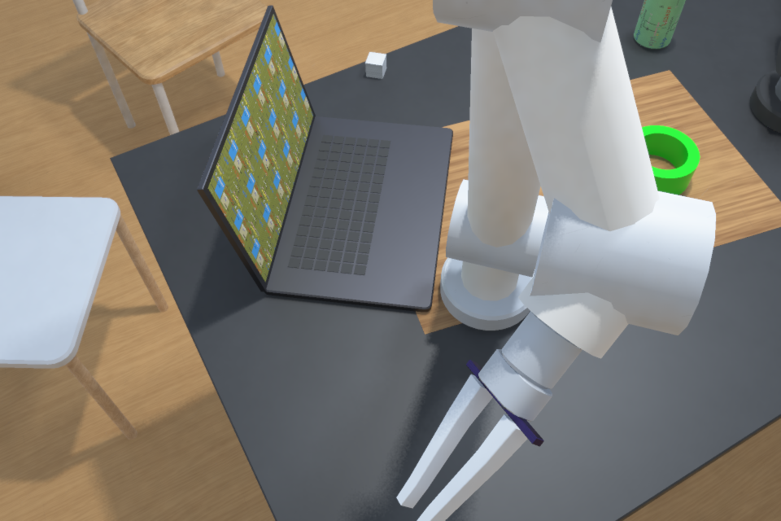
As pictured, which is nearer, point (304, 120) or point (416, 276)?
point (416, 276)

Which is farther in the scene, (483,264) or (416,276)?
(416,276)

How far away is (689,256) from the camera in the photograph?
47.7cm

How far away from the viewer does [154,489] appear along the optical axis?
5.756ft

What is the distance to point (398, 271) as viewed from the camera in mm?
1009

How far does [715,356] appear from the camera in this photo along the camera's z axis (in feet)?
3.080

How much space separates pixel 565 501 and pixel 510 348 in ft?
1.249

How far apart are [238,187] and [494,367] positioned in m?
0.487

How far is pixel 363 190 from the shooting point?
43.14 inches

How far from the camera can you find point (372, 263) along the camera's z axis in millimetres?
1018

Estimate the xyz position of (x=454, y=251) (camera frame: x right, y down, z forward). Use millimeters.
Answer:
(77, -11, 864)

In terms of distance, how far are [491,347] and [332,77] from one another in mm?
588

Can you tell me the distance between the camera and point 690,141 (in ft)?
3.596

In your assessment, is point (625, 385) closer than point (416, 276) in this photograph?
Yes

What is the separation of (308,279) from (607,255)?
0.581m

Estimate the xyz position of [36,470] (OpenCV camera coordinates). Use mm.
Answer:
(-885, 525, 1786)

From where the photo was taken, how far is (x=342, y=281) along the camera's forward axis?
100.1 centimetres
